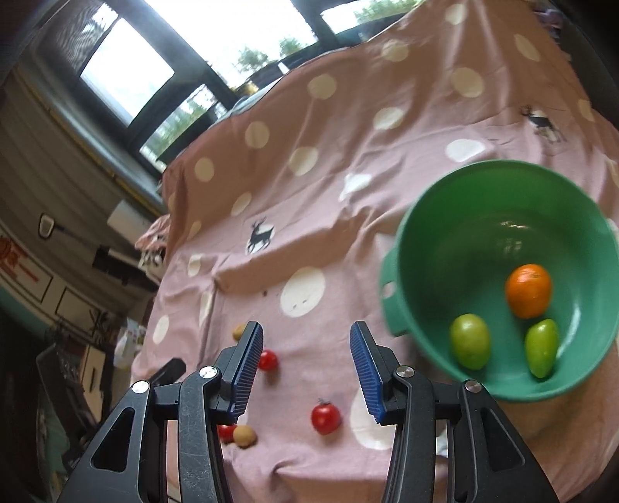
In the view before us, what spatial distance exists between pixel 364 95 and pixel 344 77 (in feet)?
0.238

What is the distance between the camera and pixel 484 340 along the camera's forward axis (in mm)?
142

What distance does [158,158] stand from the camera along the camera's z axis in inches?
45.79

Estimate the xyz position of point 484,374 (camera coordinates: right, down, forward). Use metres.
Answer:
(0.146, 0.090, 0.142)

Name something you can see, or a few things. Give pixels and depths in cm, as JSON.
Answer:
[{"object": "bowl", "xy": [410, 248], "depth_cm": 18.9}]

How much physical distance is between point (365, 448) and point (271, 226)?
1.277 ft

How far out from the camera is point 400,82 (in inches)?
14.47

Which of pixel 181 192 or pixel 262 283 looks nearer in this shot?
pixel 262 283

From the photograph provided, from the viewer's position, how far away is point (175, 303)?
48.8cm

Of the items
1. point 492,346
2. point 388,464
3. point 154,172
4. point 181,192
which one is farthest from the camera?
point 154,172

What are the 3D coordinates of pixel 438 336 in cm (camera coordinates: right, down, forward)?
(11.4, 6.2, 18.0)

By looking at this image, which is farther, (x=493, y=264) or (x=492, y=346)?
(x=493, y=264)

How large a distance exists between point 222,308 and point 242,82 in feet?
3.927

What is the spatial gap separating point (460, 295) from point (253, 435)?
26.4 centimetres

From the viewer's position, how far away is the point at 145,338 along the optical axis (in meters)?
0.495

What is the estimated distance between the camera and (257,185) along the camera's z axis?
22.09 inches

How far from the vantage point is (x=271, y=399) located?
246mm

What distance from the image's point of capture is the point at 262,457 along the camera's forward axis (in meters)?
0.184
